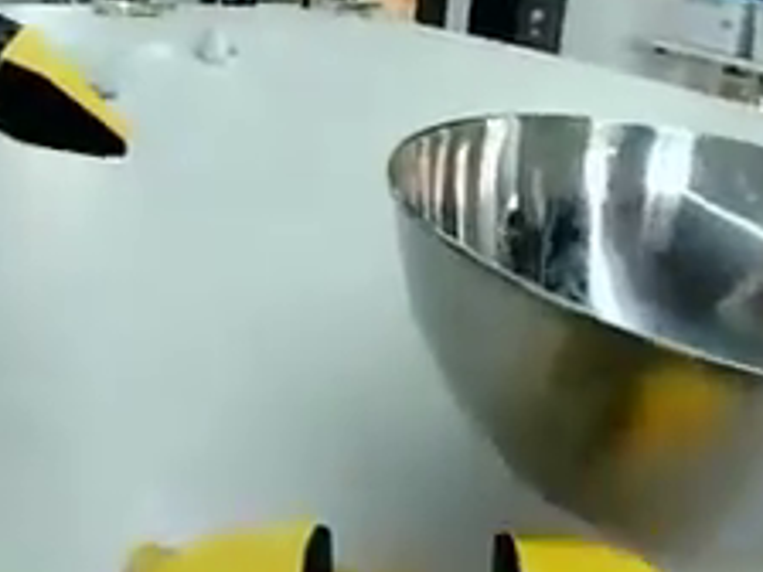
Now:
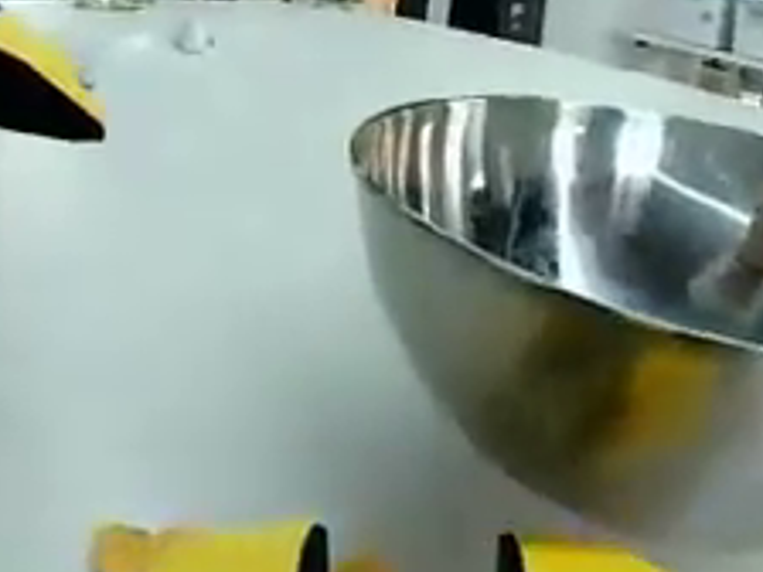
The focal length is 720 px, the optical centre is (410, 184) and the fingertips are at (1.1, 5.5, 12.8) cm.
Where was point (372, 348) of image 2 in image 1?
[409, 370]
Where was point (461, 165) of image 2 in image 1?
[496, 186]
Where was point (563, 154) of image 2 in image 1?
[596, 174]
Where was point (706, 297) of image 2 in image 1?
[736, 318]
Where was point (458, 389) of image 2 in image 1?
[492, 410]
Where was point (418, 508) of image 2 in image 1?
[450, 525]
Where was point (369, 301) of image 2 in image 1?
[406, 322]
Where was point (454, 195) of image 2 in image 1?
[489, 217]
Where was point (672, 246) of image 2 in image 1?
[702, 266]
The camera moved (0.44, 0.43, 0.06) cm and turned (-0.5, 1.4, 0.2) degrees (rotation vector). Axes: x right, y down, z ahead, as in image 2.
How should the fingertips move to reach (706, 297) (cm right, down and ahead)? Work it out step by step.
Same point in image 1: (736, 318)
Lens distortion: too large to triangulate
Depth: about 21.9 cm
Right of the camera: about 9.7 cm
Down from the camera: about 3.7 cm
Offset = (right, down, depth) - fingertips = (9.7, 3.7, 21.9) - (1.1, 5.5, 12.8) = (8.6, -1.8, 9.1) cm
Would closing now pinch that exact spot? no
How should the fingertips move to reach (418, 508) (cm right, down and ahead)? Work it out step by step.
Same point in image 1: (450, 525)
Lens distortion: too large to triangulate
Depth: about 18.1 cm
Right of the camera: about 0.2 cm
Down from the camera: about 8.8 cm
Offset = (right, down, depth) - fingertips = (0.2, 8.8, 18.1) - (1.1, 5.5, 12.8) = (-0.9, 3.3, 5.3) cm
Would closing now pinch that exact spot? no
